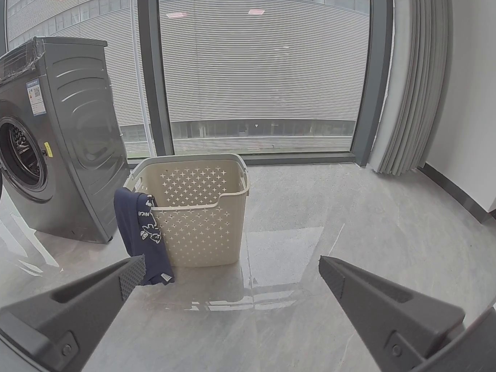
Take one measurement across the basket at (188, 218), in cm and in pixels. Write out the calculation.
Physical size ≈ 41.1 cm
Edges: (185, 155), (191, 266)
Size in pixels = √((191 - 185)² + (266 - 155)²) = 111 px
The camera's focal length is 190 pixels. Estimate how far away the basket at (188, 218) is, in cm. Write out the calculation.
Depth = focal length × physical size / size in pixels = 190 × 41.1 / 111 = 70.4 cm
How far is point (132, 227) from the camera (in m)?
0.461
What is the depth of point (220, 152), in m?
1.389
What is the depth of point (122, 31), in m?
0.929
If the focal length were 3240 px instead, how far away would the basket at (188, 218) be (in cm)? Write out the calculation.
Depth = focal length × physical size / size in pixels = 3240 × 41.1 / 111 = 1199.7 cm
